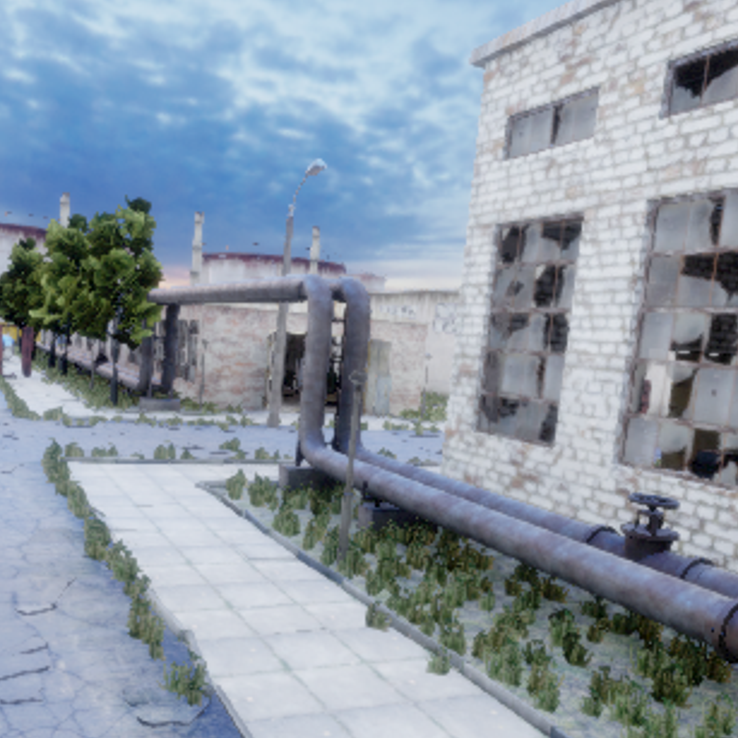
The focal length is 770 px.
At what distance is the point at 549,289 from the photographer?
2206 cm

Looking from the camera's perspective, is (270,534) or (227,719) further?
(270,534)

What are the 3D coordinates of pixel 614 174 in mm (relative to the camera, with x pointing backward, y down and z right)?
(-16889, -3834, 4762)

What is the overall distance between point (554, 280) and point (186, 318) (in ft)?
72.8

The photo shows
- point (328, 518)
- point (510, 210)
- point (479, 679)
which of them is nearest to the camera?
point (479, 679)

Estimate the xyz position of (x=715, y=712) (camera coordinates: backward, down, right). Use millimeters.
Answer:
(-8609, 3688, 3599)

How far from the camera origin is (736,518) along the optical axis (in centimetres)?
1393

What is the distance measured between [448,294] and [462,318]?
124ft

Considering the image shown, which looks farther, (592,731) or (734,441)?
(734,441)

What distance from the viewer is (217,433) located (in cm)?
2805

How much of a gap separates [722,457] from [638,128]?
746 cm

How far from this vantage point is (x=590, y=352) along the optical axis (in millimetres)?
17010

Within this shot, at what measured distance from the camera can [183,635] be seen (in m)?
8.99

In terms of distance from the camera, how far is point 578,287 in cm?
1745

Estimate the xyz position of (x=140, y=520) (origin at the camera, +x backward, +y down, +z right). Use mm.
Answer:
(-14354, 2981, -4489)

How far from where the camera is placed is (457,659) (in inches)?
368

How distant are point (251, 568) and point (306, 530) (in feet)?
7.44

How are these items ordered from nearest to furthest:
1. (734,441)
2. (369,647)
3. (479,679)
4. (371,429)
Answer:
(479,679) → (369,647) → (734,441) → (371,429)

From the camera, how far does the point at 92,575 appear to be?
10.9 m

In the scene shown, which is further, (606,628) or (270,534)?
(270,534)

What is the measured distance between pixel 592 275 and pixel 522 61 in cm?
592

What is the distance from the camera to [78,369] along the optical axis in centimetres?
4950

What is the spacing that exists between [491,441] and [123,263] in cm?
1986
